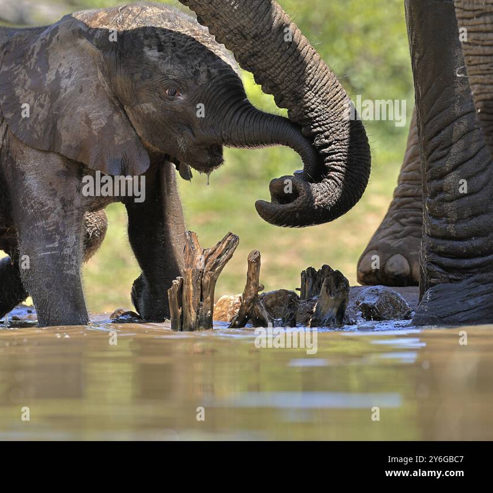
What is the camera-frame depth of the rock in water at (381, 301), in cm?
1012.5
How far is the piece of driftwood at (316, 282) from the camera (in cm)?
996.9
